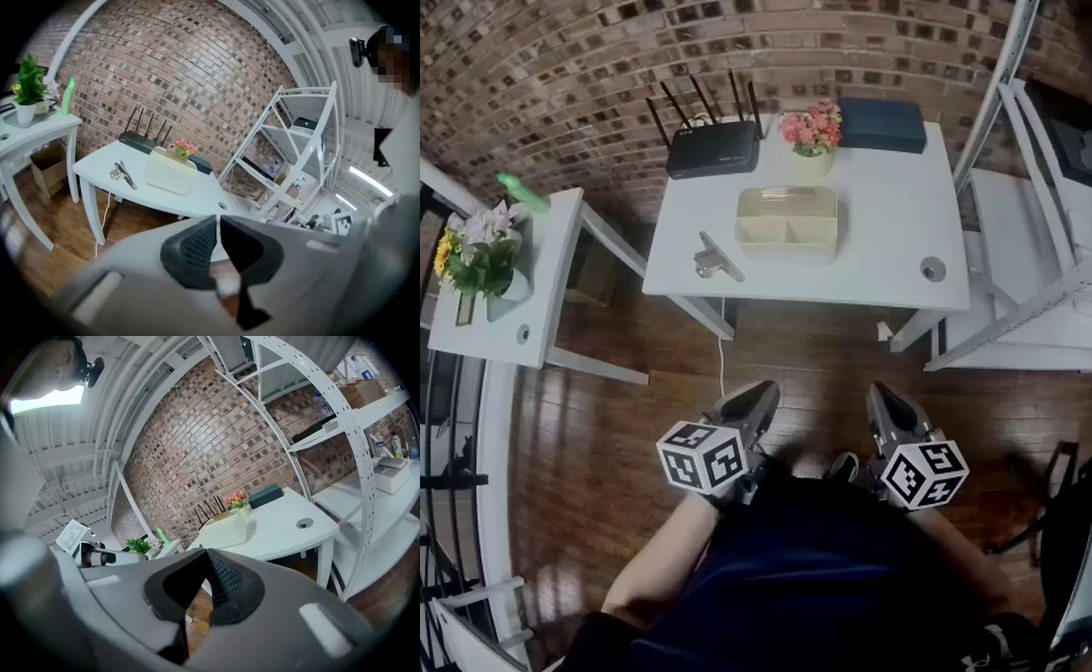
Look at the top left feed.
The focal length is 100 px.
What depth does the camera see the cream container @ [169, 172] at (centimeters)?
~36.3 cm
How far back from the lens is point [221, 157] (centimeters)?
~98.5 cm
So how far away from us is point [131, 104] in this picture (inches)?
~21.7 in
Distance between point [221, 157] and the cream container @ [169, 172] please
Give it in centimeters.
~68.0 cm
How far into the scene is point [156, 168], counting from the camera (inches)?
~13.5 in
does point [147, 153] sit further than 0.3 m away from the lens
yes
